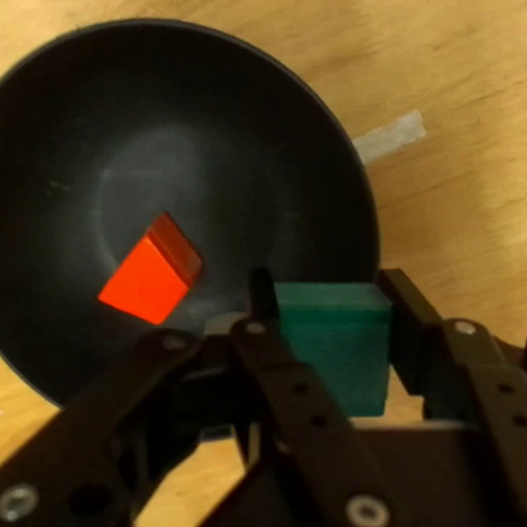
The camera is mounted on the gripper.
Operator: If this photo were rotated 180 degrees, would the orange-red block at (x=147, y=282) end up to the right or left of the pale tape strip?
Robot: Right.
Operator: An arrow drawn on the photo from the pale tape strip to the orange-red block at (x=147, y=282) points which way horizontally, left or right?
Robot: Left.
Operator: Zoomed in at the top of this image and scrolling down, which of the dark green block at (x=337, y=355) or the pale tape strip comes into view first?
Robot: The pale tape strip.
